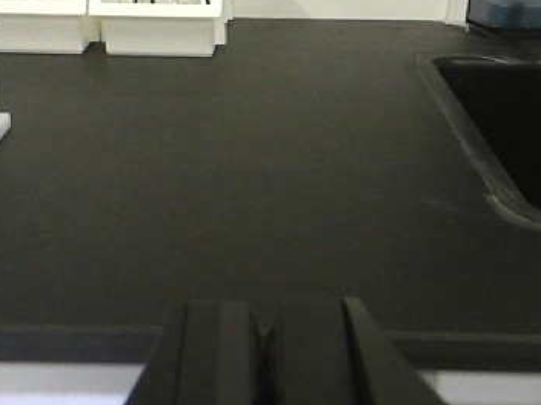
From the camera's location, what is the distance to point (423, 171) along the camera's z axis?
2.033 ft

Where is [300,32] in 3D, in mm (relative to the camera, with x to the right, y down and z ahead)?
(41, -232, 1024)

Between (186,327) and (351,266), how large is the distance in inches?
15.06

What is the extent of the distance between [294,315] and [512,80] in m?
0.864

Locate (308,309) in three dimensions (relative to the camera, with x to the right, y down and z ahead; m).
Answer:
(0.006, 0.016, 0.117)

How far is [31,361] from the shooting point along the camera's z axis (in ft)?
1.422

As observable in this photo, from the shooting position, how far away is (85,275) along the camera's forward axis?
475mm

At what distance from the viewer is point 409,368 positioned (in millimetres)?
100

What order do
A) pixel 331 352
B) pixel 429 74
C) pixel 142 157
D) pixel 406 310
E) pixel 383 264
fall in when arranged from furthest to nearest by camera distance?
pixel 429 74, pixel 142 157, pixel 383 264, pixel 406 310, pixel 331 352

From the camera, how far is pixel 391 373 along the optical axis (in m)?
0.099

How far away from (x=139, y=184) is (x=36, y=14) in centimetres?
39.2

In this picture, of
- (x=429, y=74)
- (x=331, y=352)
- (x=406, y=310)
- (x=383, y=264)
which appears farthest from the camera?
(x=429, y=74)

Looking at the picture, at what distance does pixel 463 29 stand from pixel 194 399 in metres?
1.033

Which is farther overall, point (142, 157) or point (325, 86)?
point (325, 86)

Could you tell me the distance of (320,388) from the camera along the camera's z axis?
9.9 cm

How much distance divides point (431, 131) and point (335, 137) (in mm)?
91

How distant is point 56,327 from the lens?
1.404 feet

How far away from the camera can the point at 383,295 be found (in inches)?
18.06

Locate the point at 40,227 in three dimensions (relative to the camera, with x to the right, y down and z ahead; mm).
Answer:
(-159, 17, 527)

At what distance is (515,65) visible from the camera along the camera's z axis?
0.911 meters

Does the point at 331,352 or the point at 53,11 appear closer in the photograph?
the point at 331,352

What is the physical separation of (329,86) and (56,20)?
340 millimetres

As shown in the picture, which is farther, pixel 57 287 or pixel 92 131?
pixel 92 131
